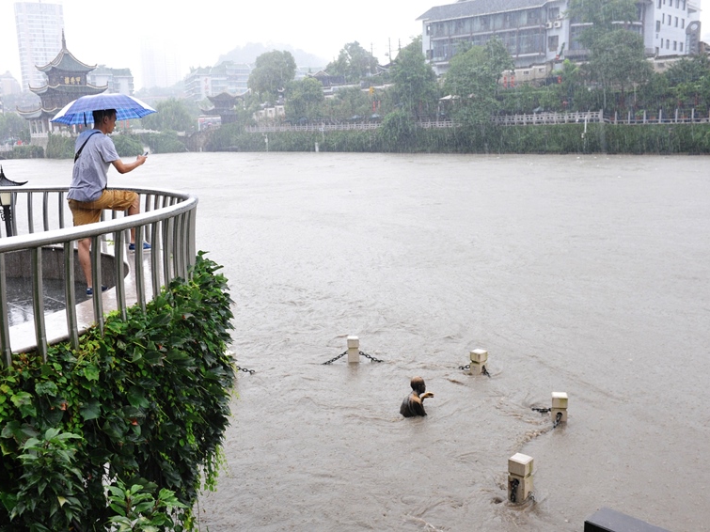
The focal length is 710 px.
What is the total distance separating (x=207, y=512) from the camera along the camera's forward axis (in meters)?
4.55

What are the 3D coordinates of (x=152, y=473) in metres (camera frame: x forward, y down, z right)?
(3.12, 0.91, -0.89)

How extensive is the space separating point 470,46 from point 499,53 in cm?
855

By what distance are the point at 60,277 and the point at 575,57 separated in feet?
163

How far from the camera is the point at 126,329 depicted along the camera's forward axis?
2950mm

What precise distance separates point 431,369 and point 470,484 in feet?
6.99

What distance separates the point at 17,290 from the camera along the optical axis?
5200 millimetres

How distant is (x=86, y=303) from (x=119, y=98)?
8.03 ft

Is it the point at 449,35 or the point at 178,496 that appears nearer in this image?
the point at 178,496

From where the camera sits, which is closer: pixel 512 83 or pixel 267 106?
pixel 512 83

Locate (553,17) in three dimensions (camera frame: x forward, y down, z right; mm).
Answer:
(53202, -18496, 14753)

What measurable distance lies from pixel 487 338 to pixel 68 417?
5828 millimetres

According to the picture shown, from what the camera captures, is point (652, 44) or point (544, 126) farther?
point (652, 44)

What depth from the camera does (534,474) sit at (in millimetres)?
4906

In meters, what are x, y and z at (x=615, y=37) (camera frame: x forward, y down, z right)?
(38.22, -12.22, 13.90)

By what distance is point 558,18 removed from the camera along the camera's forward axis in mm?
51952

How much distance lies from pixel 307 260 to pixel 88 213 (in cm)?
740

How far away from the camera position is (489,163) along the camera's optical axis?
33310 mm

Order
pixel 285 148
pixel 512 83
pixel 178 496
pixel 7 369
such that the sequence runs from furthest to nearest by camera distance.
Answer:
pixel 285 148 → pixel 512 83 → pixel 178 496 → pixel 7 369

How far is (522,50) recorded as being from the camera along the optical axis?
55.5 m

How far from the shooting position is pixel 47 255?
5790mm

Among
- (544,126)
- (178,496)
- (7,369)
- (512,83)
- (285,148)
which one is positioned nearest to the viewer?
(7,369)

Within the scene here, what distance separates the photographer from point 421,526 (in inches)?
172
